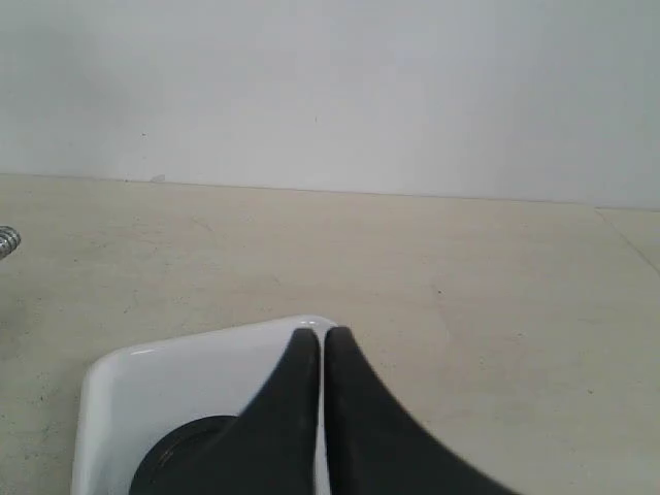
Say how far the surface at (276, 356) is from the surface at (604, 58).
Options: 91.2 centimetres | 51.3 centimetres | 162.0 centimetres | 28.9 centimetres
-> 51.3 centimetres
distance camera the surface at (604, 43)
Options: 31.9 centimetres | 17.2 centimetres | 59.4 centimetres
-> 59.4 centimetres
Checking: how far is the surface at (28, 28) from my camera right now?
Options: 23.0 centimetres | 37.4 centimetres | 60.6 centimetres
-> 60.6 centimetres
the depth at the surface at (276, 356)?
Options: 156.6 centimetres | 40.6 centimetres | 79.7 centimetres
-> 40.6 centimetres
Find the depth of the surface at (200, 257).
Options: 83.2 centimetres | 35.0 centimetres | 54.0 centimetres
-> 54.0 centimetres
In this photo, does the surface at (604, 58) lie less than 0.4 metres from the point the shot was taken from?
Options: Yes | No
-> No
